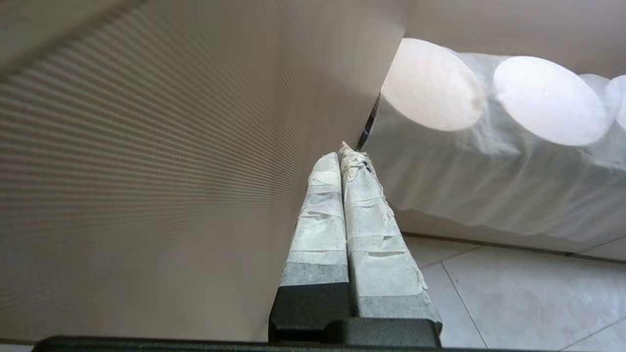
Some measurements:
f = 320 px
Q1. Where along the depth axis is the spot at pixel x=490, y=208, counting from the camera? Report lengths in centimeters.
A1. 78.4

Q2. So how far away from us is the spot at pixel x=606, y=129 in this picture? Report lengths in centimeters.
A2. 65.0

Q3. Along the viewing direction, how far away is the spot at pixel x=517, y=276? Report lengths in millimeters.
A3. 1003

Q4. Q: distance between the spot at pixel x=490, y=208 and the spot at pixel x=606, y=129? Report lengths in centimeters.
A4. 28.1

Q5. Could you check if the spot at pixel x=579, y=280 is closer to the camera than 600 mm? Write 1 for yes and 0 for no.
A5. 0

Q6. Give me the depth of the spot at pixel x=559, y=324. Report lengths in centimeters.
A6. 94.1

